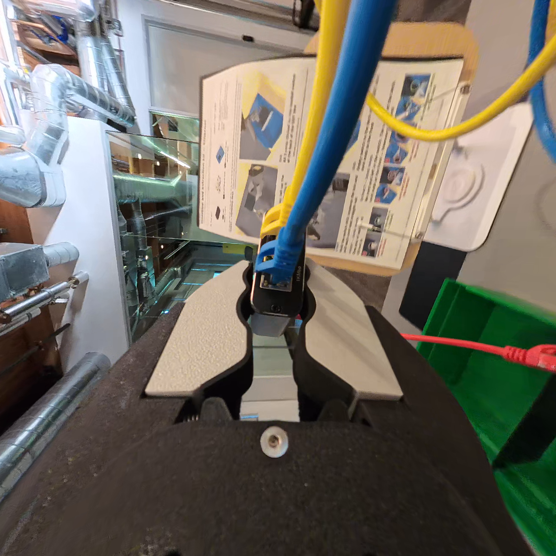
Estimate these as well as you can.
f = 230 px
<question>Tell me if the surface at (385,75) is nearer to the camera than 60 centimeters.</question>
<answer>yes</answer>
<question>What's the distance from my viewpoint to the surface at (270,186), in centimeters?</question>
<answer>40.9 centimeters</answer>
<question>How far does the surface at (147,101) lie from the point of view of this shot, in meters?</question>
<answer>3.154 meters</answer>
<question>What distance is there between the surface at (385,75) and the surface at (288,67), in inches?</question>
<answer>5.5 inches</answer>
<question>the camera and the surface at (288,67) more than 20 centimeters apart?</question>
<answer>yes</answer>
